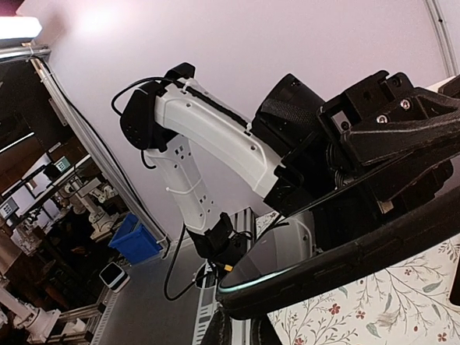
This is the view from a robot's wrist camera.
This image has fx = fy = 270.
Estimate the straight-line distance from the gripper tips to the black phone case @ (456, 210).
8.5 centimetres.
